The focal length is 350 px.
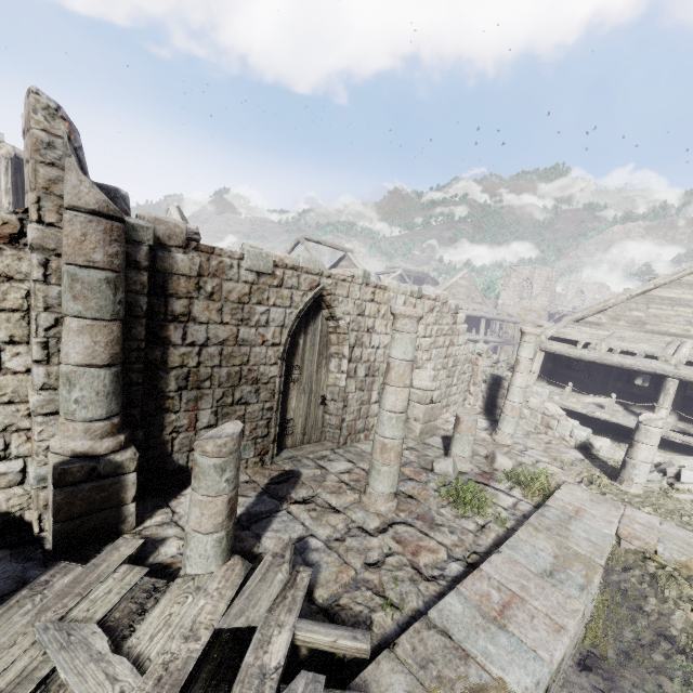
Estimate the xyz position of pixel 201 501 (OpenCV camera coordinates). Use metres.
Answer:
(-1.74, 1.87, 4.18)

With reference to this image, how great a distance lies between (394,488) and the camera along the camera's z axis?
22.2ft

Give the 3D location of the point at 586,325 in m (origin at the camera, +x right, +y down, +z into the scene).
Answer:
(11.27, -0.99, 16.28)

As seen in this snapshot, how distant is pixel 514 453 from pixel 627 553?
438 centimetres

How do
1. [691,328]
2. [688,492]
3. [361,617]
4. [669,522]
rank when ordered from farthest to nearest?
[691,328] → [688,492] → [669,522] → [361,617]

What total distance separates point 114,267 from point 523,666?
6.90m

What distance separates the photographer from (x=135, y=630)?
3557 millimetres

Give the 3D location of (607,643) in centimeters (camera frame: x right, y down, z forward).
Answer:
(366, 417, 486)

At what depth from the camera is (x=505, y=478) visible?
8.98 meters

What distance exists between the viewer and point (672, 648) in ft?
16.5

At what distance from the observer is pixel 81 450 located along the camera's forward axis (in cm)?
476

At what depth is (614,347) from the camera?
13.8 m

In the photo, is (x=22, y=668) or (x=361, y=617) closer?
(x=22, y=668)

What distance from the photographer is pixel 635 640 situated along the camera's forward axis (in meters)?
5.13

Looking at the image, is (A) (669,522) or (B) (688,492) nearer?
(A) (669,522)

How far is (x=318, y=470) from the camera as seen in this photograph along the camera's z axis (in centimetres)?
800

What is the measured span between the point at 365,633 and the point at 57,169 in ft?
21.3

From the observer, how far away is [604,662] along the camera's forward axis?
469cm

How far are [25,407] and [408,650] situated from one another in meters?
5.79

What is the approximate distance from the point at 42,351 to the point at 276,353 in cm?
385

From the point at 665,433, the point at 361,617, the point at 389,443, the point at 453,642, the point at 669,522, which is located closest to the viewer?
the point at 453,642

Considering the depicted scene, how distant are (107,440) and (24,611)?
1.97 metres

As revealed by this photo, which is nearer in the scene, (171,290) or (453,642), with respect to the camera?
(453,642)
